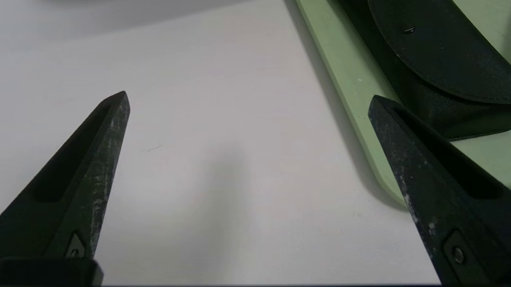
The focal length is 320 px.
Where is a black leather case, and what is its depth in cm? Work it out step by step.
Location: (461, 88)
Endpoints: (393, 87), (469, 21)
Span in pixels = sqrt((469 - 393)^2 + (87 - 21)^2) = 101 px
Physical span: about 7.1 cm
Depth = focal length * physical span / span in pixels = 320 * 7.1 / 101 = 22.5 cm
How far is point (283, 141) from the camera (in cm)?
24.4
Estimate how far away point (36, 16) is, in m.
0.320
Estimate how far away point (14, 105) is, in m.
0.273
